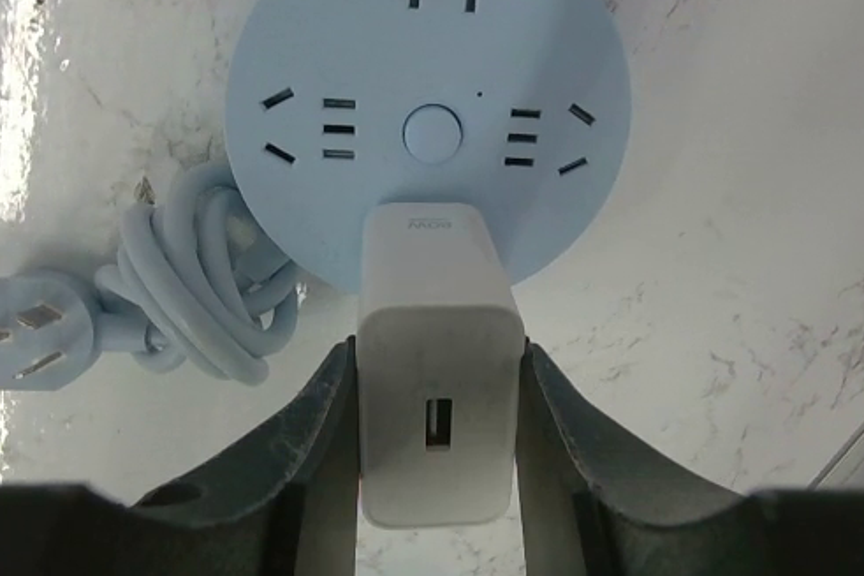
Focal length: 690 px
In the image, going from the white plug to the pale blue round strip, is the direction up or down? Up.
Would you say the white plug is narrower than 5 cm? Yes.
